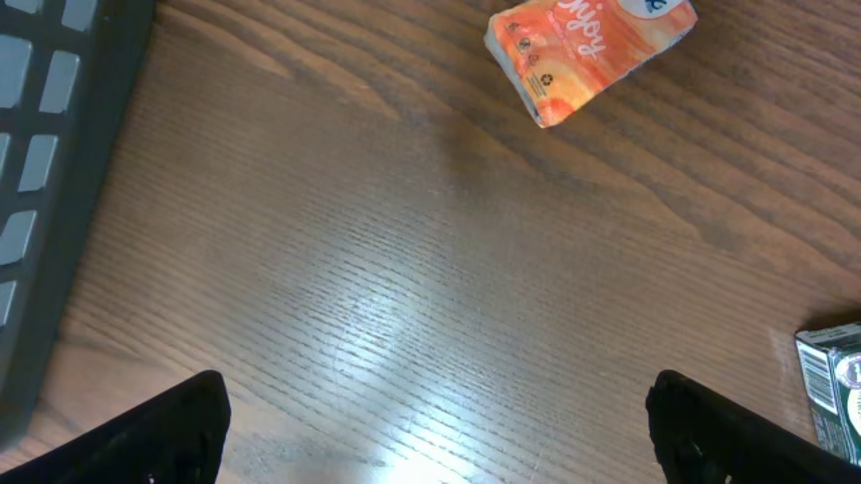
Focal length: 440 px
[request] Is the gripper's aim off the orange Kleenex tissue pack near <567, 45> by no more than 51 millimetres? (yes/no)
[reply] no
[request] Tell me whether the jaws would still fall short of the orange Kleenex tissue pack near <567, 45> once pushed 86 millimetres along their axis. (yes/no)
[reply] yes
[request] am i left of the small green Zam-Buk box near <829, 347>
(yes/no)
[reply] yes
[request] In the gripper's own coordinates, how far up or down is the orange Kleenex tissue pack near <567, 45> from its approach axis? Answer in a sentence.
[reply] Move the gripper 66 millimetres up.
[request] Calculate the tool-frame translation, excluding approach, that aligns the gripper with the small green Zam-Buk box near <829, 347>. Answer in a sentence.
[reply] You'd move 186 millimetres right and 62 millimetres down.
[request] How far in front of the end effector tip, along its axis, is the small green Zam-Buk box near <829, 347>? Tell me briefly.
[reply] Something like 90 millimetres.
